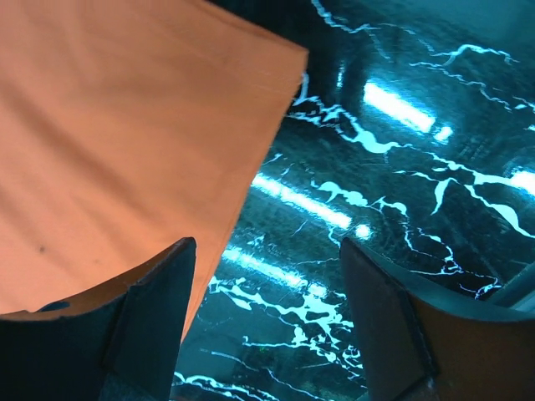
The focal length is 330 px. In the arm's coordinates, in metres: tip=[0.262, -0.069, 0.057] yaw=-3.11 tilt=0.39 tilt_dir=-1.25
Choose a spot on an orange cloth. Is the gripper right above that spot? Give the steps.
Orange cloth: at (144, 106)
Spot straight below the gripper: (277, 197)
Error right in the image ≈ -0.069 m
Error up in the image ≈ 0.053 m
Image right, in the arm's axes = (cos(yaw), sin(yaw)) = (cos(-3.11), sin(-3.11)) = (-1.000, -0.032)
Image up, in the arm's axes = (-sin(yaw), cos(yaw)) = (0.032, -1.000)
Move = error right × image right + error up × image up = -0.069 × (-1.000, -0.032) + 0.053 × (0.032, -1.000) = (0.071, -0.051) m
New position = tip + move = (0.262, -0.069) + (0.071, -0.051) = (0.333, -0.120) m
Length of the move = √(0.071² + (-0.051)²) = 0.087 m
Lined up (within 0.02 m)? 0.087 ≥ 0.02, so no
